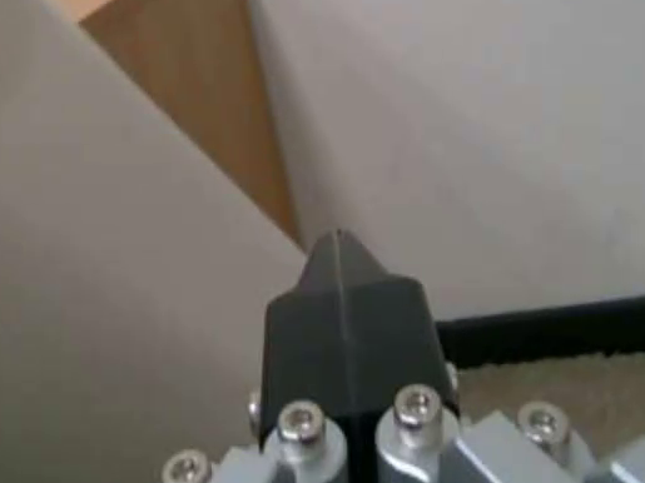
<question>Check which of the spot at pixel x=620, y=94 and the spot at pixel x=554, y=293 is farther from the camera.
A) the spot at pixel x=554, y=293 B) the spot at pixel x=620, y=94</question>
<answer>A) the spot at pixel x=554, y=293</answer>
<question>Looking at this photo, what's the depth of the spot at pixel x=281, y=106?
A) 1400 mm B) 3013 mm C) 651 mm</question>
<answer>C) 651 mm</answer>
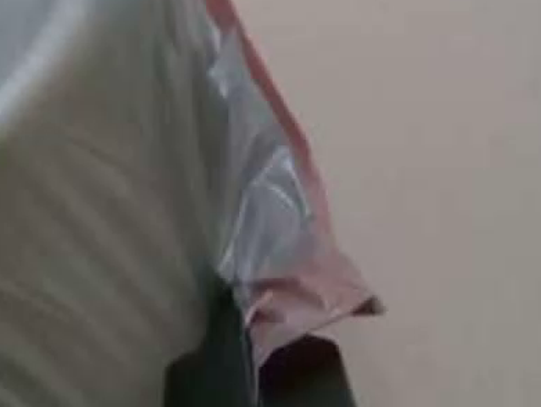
<question>Looking at this photo, what's the depth of the spot at pixel x=447, y=263?
A) 1257 mm B) 591 mm</question>
<answer>B) 591 mm</answer>
